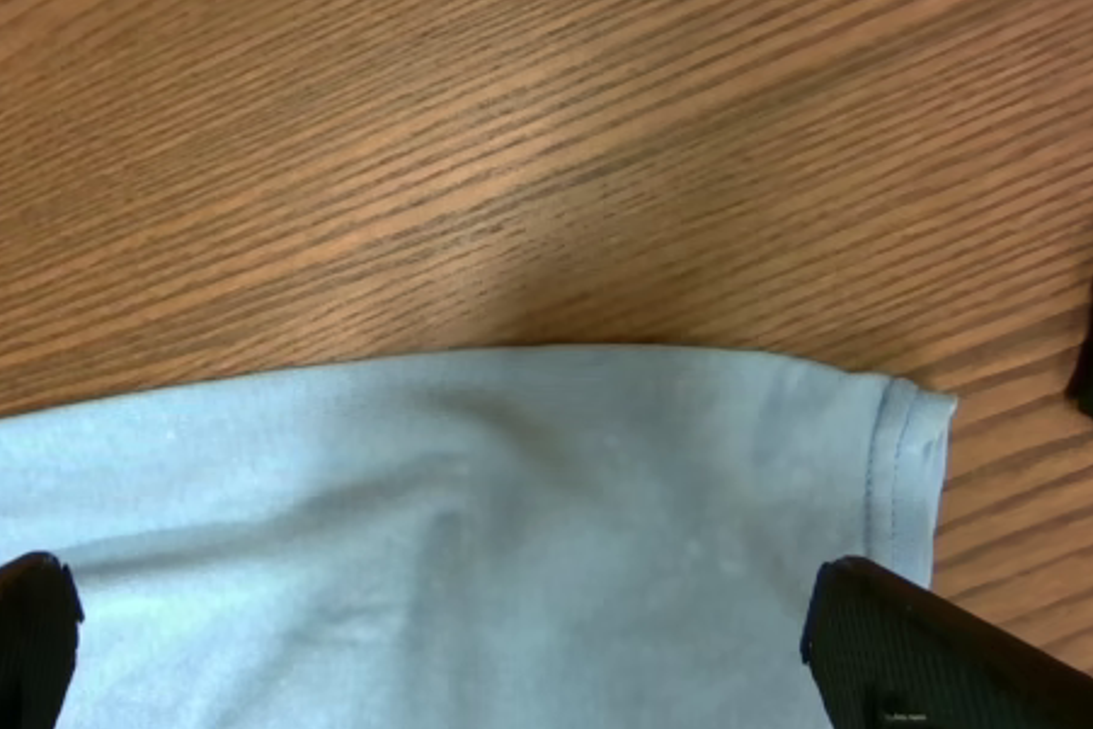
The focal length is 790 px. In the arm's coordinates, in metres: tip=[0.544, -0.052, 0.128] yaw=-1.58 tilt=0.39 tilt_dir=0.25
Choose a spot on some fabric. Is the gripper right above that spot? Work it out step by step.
Fabric: pixel (461, 546)
Going straight down, the gripper lands at: (489, 407)
Gap right in the picture ≈ -0.008 m
Gap up in the picture ≈ -0.040 m
Picture right, in the arm's axes = (cos(yaw), sin(yaw)) = (cos(-1.58), sin(-1.58)) = (-0.009, -1.000)
Picture up, in the arm's axes = (-sin(yaw), cos(yaw)) = (1.000, -0.009)
Move = gap right · picture right + gap up · picture up = -0.008 · (-0.009, -1.000) + (-0.040) · (1.000, -0.009) = (-0.040, 0.008) m
Goal = tip + move = (0.544, -0.052) + (-0.040, 0.008) = (0.504, -0.044) m
Length of the move = √((-0.040)² + 0.008²) = 0.041 m
Lined up (within 0.02 m)? 0.041 ≥ 0.02, so no
